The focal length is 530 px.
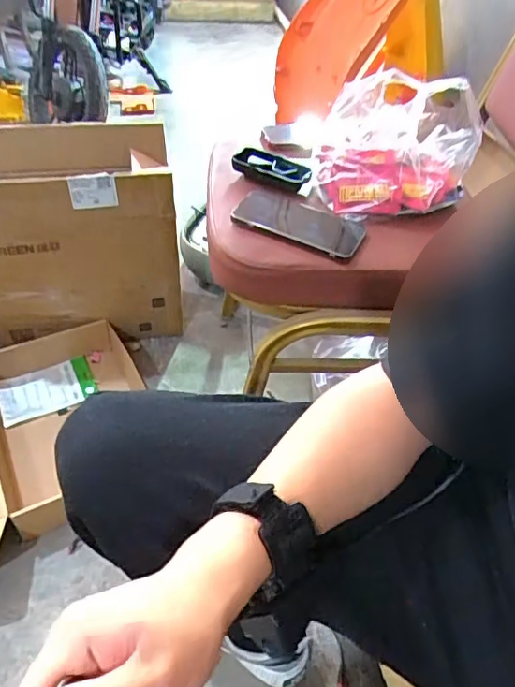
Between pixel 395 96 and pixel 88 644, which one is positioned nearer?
pixel 88 644

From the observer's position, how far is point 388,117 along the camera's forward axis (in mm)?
706

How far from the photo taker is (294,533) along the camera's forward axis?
0.32 meters

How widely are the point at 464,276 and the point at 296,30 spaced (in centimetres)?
121.5

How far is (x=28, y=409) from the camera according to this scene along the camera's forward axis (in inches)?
40.91

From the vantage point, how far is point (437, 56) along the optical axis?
1.39m

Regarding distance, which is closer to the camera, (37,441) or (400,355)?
(400,355)

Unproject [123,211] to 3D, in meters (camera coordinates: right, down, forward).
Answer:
(-0.239, -0.234, 0.940)

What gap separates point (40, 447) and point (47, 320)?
25.4 centimetres

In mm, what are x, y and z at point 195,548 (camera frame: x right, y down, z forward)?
(-36, 119, 307)

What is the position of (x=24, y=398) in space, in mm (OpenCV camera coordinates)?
(-465, 109, 1056)

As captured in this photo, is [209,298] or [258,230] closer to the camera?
[258,230]

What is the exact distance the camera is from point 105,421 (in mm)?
399

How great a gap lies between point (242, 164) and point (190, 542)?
0.58 metres

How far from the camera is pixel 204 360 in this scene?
1203mm

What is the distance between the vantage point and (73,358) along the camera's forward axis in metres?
1.12

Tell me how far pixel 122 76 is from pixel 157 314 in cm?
124.9

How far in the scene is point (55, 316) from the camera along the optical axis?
1072 mm

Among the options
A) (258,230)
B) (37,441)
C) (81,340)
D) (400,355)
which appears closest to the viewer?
(400,355)

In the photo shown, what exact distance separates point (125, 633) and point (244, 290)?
49.1cm

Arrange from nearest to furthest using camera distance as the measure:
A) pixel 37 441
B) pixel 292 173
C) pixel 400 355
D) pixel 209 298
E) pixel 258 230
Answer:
pixel 400 355 → pixel 258 230 → pixel 292 173 → pixel 37 441 → pixel 209 298

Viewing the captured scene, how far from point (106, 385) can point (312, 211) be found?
0.64 metres

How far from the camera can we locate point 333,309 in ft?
2.21
